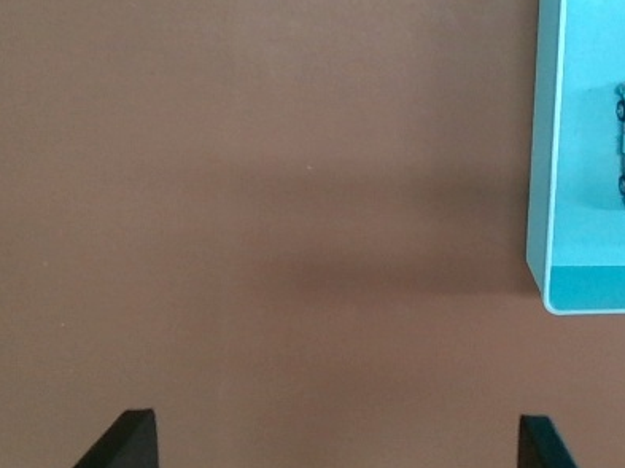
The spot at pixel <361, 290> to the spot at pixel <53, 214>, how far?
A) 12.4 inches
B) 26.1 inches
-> A)
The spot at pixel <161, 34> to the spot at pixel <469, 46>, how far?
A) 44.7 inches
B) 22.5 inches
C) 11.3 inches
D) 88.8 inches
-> C)
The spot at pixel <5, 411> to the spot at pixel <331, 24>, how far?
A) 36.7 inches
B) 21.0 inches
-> B)
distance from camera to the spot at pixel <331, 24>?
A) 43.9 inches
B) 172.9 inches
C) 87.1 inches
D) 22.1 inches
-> D)
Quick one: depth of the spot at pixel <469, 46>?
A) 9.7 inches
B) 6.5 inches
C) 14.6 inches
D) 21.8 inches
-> D)
